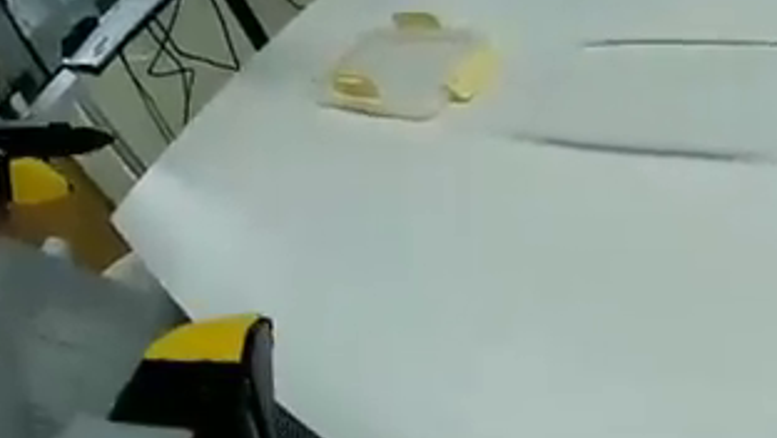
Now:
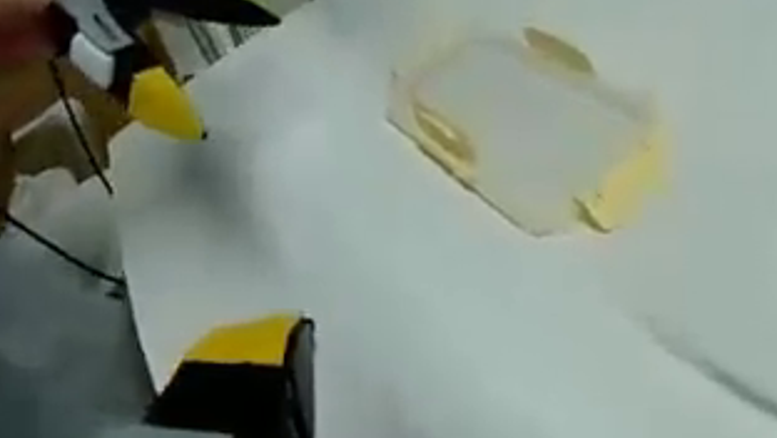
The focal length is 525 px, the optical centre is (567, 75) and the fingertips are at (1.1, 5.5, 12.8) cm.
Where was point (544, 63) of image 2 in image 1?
[407, 34]
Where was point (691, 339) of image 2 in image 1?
[532, 129]
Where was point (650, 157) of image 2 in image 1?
[489, 51]
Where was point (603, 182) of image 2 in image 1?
[458, 72]
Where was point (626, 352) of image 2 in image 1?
[492, 151]
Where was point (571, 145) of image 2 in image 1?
[435, 64]
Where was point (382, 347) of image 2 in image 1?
[331, 229]
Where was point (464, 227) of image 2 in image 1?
[378, 132]
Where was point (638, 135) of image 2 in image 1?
[475, 44]
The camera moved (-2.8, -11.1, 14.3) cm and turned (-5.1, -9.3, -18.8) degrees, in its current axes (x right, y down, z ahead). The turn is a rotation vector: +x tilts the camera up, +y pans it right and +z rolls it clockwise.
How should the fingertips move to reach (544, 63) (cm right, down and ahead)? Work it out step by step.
Same point in image 1: (407, 34)
Lens distortion: small
Without the rotation = (407, 34) rotated by (5.1, 9.3, 18.8) degrees = (522, -46)
Disparity in y = -46 - 63 = -109 px
Pixels from centre = -46 - 75 = -121 px
Depth = (focal length · move down - pixels from centre · move ahead) / disparity = (525 · (-11.1) - (-121) · 14.3) / (-109) = (-5827.5 - (-1730.3)) / (-109) = -4097.2 / (-109) = 37.6 cm
Right of the camera = (x - centre x) · depth / focal length = (544 - 567) · 37.6 / 525 = -1.6 cm
Down from the camera = (y - centre y) · depth / focal length = (63 - 75) · 37.6 / 525 = -0.9 cm
Offset = (right, down, depth) - fingertips = (-1.6, -0.9, 37.6) - (1.1, 5.5, 12.8) = (-2.7, -6.4, 24.8) cm
Between the fingers? no
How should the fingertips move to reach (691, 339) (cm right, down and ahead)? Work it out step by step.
Same point in image 1: (532, 129)
Lens distortion: too large to triangulate
Depth ≈ 20.6 cm
Right of the camera ≈ 5.5 cm
Down from the camera ≈ 11.6 cm
Offset = (right, down, depth) - fingertips = (5.5, 11.6, 20.6) - (1.1, 5.5, 12.8) = (4.4, 6.1, 7.8) cm
Between the fingers? no
